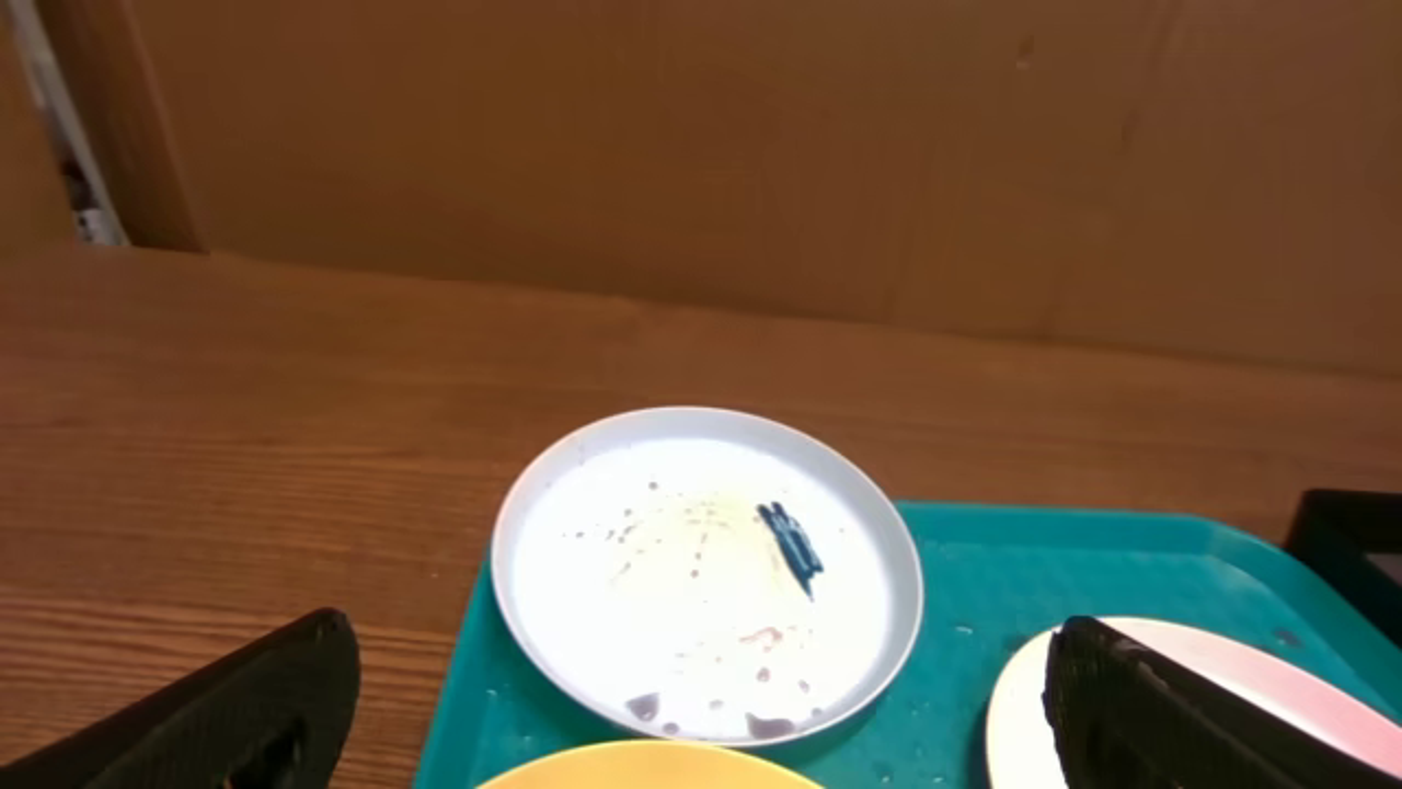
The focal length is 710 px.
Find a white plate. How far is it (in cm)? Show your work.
Location: (664, 621)
Edges: (493, 576), (918, 576)
Size in the image = 918 − 493 = 425 px
Real size ≈ 18.1 cm
Depth = focal length × real size / size in the image = 710 × 18.1 / 425 = 30.2 cm
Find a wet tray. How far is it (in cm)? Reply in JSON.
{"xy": [1024, 566], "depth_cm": 36.0}
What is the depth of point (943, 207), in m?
0.564
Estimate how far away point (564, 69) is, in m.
0.524
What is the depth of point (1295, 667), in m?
0.320
